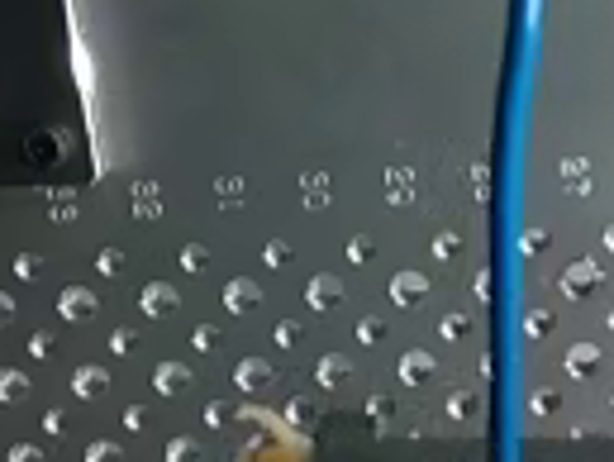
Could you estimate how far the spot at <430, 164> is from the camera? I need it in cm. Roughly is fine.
Approx. 33 cm.
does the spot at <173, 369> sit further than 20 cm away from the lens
Yes.
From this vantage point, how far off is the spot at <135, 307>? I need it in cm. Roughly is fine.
Approx. 35 cm.
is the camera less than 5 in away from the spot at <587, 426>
No.
